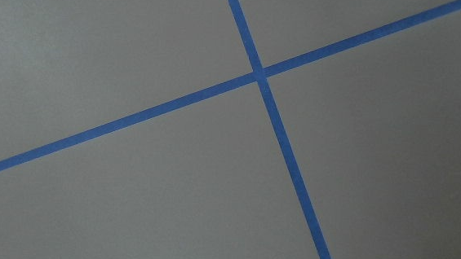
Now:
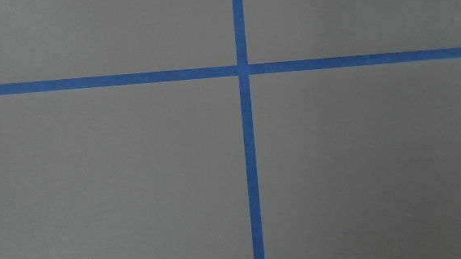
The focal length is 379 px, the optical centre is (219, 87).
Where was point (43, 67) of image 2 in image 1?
[83, 118]
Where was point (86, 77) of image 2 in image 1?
[121, 118]
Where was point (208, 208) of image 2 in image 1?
[261, 212]
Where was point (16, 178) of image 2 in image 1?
[84, 223]
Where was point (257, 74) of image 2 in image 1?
[274, 75]
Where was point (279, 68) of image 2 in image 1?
[293, 64]
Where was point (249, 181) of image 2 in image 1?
[292, 177]
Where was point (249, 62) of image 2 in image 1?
[263, 66]
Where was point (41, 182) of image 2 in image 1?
[106, 222]
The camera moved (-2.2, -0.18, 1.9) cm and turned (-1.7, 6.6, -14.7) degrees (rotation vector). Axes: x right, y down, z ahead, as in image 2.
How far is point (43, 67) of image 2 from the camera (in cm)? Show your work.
In image 1: (83, 118)
Lens distortion: small
Corrected for the turn = (83, 118) rotated by (1.7, -6.6, 14.7) degrees = (30, 65)
Disparity in x = 30 - 43 = -13 px
Pixels from centre = 30 - 219 = -189 px
Depth = (focal length * move right - pixels from centre * move ahead) / disparity = (379 * (-2.2) - (-189) * 1.9) / (-13) = (-833.8 - (-359.1)) / (-13) = -474.7 / (-13) = 36.5 cm
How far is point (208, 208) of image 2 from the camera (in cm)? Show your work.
In image 1: (261, 212)
Lens distortion: small
Corrected for the turn = (261, 212) rotated by (1.7, -6.6, 14.7) degrees = (186, 201)
Disparity in x = 186 - 208 = -22 px
Pixels from centre = 186 - 219 = -33 px
Depth = (focal length * move right - pixels from centre * move ahead) / disparity = (379 * (-2.2) - (-33) * 1.9) / (-22) = (-833.8 - (-62.7)) / (-22) = -771.1 / (-22) = 35.1 cm
